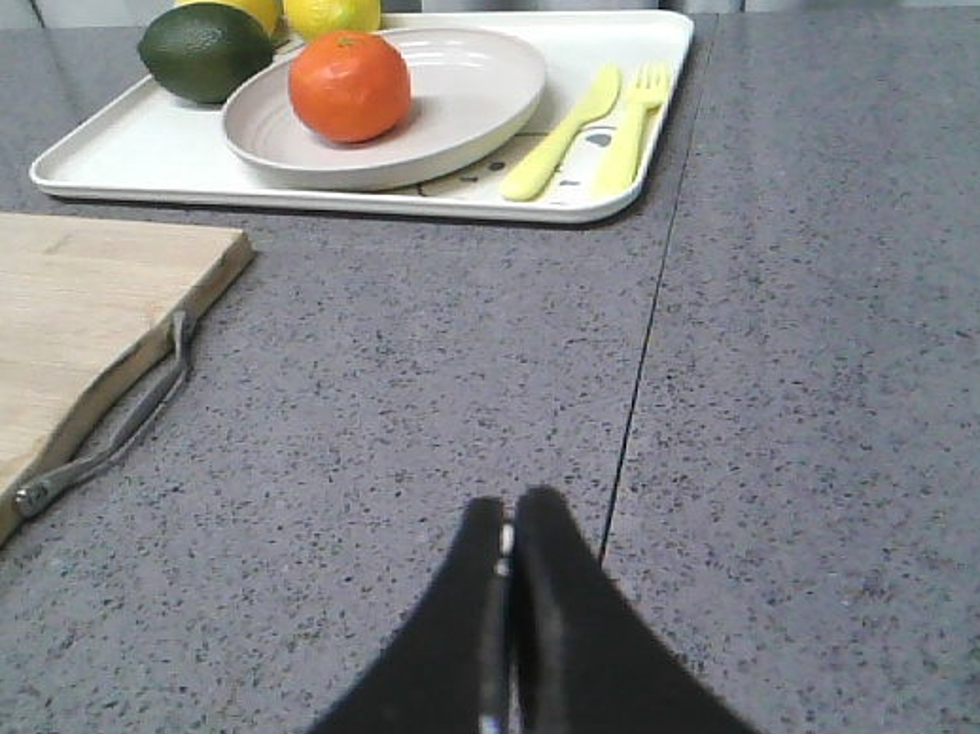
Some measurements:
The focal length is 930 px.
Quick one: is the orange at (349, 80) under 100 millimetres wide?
yes
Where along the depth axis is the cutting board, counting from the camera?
440 millimetres
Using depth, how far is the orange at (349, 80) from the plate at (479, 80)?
110 millimetres
